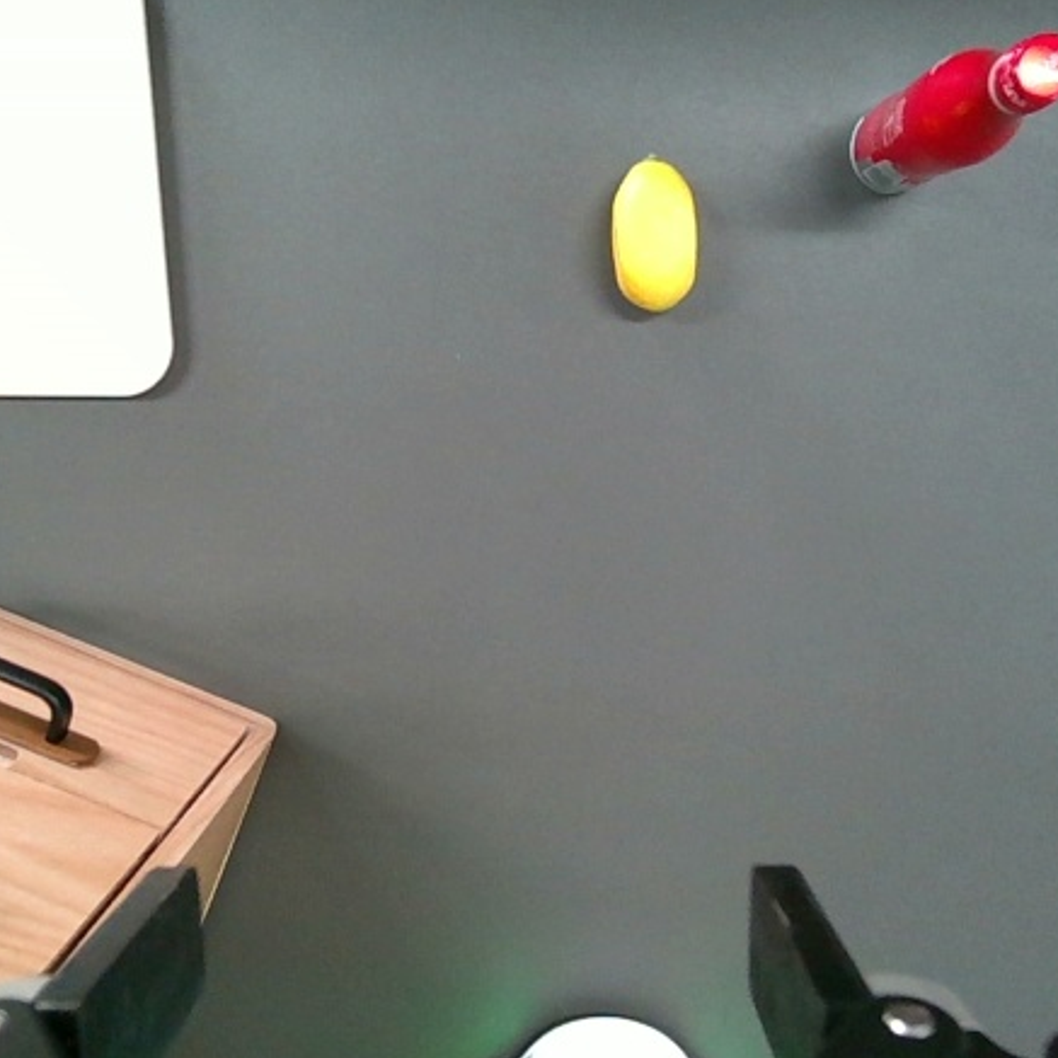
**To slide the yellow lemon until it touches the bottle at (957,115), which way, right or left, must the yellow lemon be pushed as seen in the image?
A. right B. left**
A

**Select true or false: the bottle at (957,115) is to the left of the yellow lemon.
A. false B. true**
A

